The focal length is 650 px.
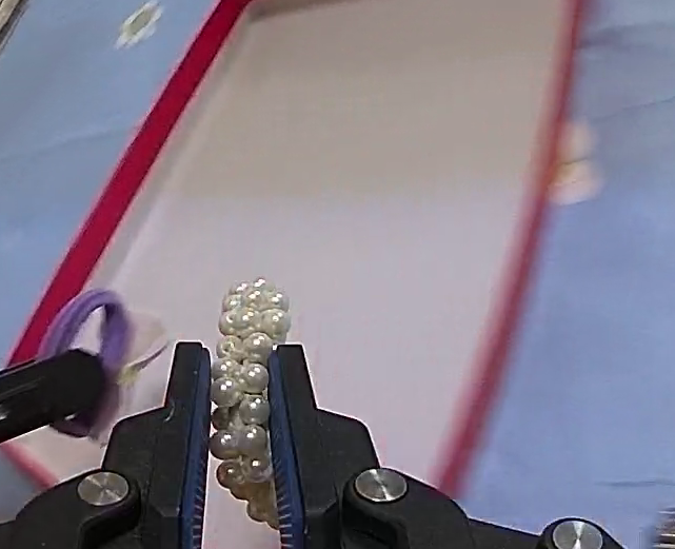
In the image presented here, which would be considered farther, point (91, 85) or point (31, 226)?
point (91, 85)

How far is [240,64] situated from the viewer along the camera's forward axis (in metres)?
0.343

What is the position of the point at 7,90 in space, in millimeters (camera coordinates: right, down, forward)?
(-298, -165, 519)

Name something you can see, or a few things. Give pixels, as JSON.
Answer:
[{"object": "hair tie", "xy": [98, 331]}, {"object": "pearl bracelet", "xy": [247, 399]}]

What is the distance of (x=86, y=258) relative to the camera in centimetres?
29.7

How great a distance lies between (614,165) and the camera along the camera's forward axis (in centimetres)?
20.2

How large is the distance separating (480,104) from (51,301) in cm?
21.0

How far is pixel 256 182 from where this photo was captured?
0.290 m

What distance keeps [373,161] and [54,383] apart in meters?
0.149

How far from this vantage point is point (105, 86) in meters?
0.415

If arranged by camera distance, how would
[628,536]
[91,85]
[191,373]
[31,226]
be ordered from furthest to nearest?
[91,85], [31,226], [628,536], [191,373]

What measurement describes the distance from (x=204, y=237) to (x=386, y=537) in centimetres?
22.7

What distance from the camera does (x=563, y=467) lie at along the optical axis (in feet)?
0.549

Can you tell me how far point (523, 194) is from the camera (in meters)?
0.214

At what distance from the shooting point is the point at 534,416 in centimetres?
17.9

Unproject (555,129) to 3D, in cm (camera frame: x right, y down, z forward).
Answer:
(7.2, -4.5, 19.9)

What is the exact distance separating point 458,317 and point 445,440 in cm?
4.0

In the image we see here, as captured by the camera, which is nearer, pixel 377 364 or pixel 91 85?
pixel 377 364
